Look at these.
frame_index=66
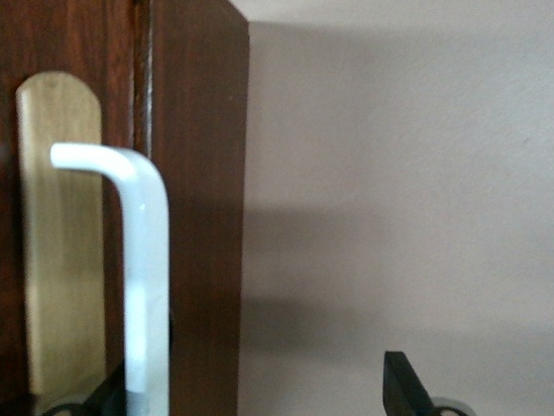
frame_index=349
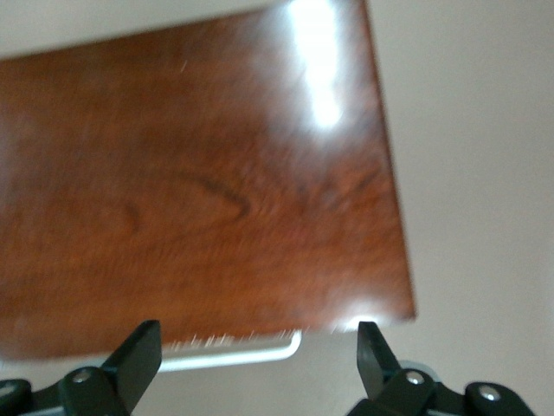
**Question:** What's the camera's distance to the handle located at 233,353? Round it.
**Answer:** 33 centimetres

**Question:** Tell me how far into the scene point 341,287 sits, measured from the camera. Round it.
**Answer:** 25 centimetres

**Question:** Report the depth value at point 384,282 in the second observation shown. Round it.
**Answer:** 25 centimetres

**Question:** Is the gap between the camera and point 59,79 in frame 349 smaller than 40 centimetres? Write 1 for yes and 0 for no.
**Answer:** 1

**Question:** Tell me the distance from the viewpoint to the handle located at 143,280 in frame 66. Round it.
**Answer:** 12 centimetres

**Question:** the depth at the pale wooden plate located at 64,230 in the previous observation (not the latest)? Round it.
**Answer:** 13 centimetres

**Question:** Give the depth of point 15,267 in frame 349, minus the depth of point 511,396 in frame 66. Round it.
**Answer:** 5 centimetres

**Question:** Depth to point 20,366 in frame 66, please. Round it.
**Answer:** 12 centimetres

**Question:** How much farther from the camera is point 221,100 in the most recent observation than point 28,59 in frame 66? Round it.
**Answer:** 14 centimetres

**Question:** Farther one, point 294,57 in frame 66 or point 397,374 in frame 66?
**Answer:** point 294,57 in frame 66

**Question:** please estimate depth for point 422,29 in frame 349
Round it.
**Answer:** 47 centimetres

